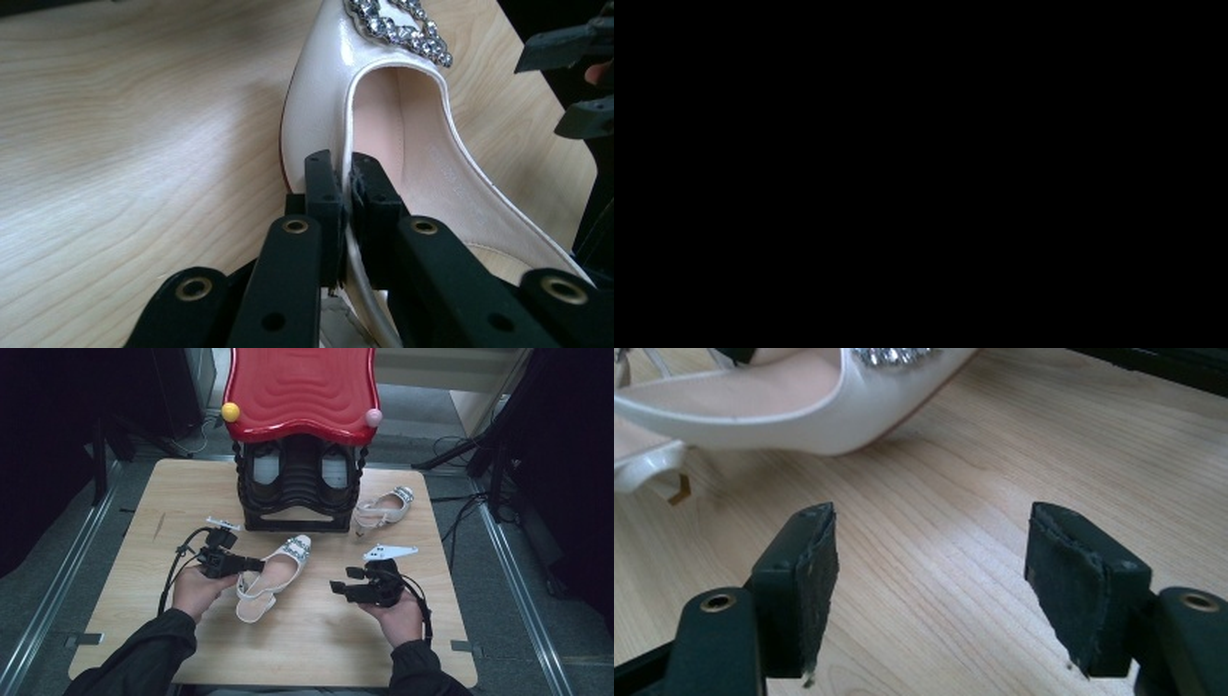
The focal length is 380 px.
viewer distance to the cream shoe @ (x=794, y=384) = 19.6 cm
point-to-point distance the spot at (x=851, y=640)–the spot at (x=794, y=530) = 11.5 cm
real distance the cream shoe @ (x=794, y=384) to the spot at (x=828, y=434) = 4.5 cm
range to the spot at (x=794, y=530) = 8.4 cm
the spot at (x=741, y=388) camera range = 19.2 cm
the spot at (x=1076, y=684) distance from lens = 15.5 cm
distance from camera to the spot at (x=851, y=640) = 18.5 cm
